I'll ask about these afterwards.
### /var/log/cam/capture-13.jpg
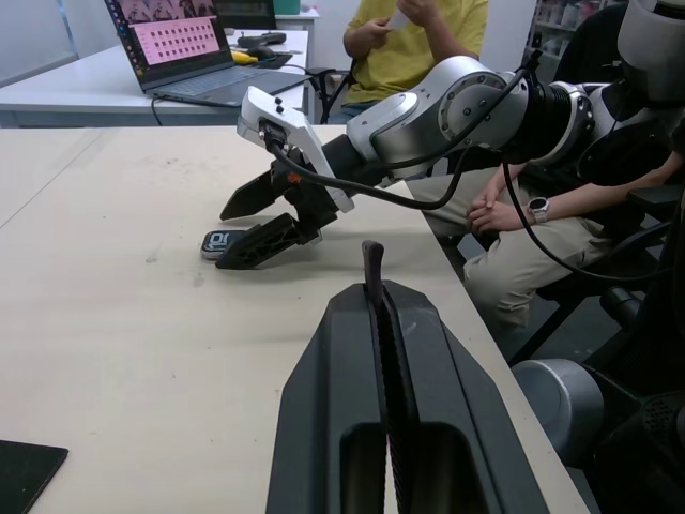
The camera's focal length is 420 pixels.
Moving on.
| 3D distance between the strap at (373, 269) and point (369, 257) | 0.4 cm. |
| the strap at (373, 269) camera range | 9.1 cm. |
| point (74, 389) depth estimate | 23.8 cm. |
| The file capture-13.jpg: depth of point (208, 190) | 45.6 cm. |
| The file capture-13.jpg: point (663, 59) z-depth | 27.3 cm. |
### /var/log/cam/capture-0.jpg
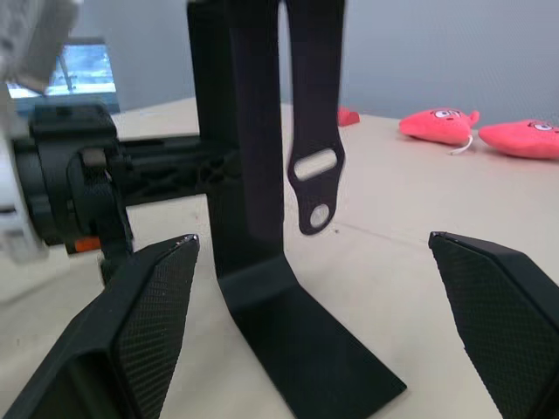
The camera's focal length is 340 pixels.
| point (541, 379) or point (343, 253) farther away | Point (343, 253). |
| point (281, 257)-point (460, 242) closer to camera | Point (460, 242). |
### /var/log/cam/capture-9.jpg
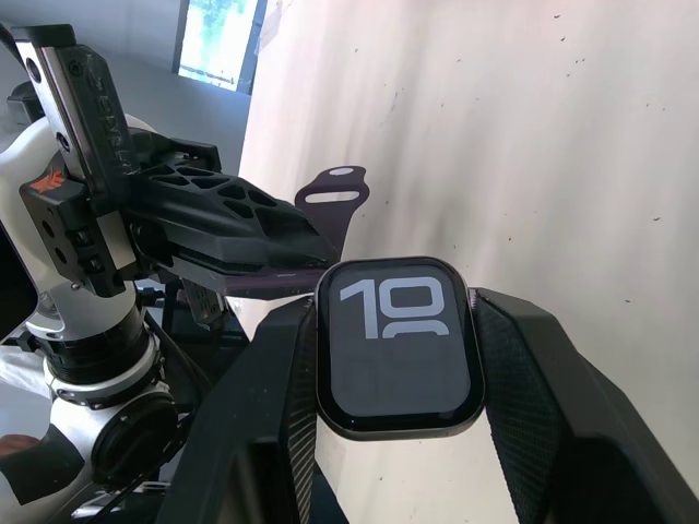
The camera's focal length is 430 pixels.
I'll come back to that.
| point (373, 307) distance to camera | 9.6 cm. |
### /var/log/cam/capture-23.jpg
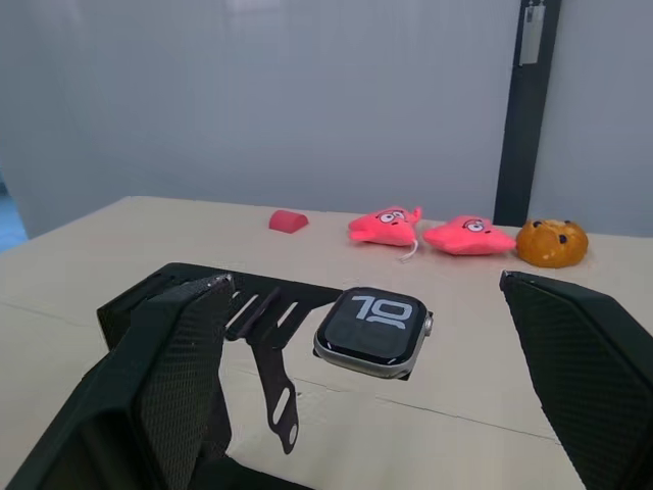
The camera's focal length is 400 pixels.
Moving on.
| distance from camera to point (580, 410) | 7.4 cm. |
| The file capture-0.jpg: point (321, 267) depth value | 25.7 cm. |
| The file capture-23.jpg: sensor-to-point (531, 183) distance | 71.7 cm. |
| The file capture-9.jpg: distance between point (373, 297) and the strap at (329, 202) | 7.2 cm. |
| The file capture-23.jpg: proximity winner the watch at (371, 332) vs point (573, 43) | The watch at (371, 332). |
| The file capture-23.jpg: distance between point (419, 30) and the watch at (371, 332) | 68.0 cm. |
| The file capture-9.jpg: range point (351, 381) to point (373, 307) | 1.7 cm. |
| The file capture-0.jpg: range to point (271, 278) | 23.7 cm. |
